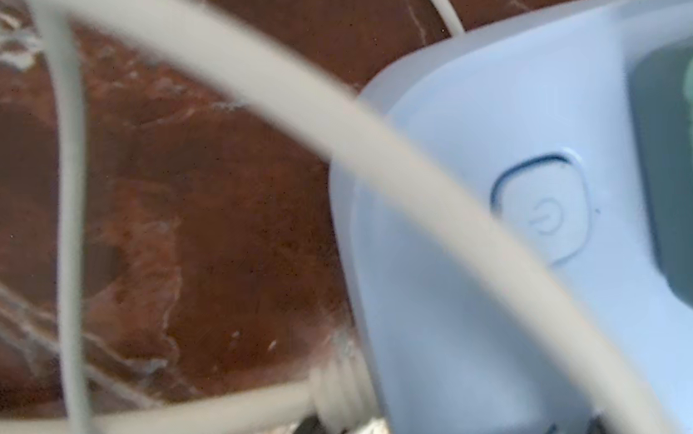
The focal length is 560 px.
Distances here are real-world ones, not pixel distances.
What distance separates point (330, 328) from point (571, 192)?

2.3 inches

Tell which is farther away: point (363, 64) or point (629, 120).

point (363, 64)

How much distance lies between point (141, 97) and point (629, 120), point to point?

3.3 inches

Estimate how far point (363, 64) lies from point (264, 203) in the physical scene.

1.2 inches

